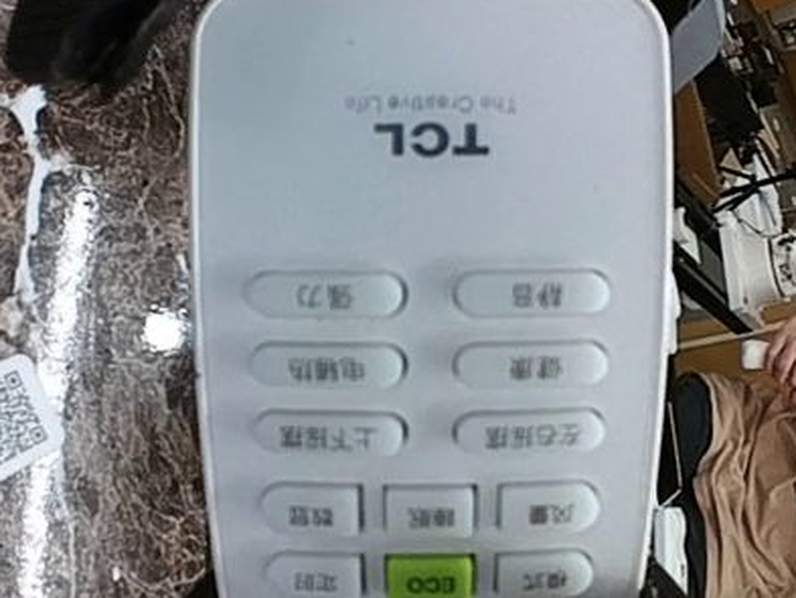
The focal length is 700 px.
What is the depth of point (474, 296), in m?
0.076
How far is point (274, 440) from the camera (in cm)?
7.6
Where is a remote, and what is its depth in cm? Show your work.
Location: (434, 167)
Opposite edges: (197, 346), (667, 342)
Apparent span = √((667 − 197)² + (346 − 342)²) = 470 px
Real span ≈ 5.5 cm
Depth = focal length × real span / apparent span = 700 × 5.5 / 470 = 8.2 cm
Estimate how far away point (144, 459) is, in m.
0.250
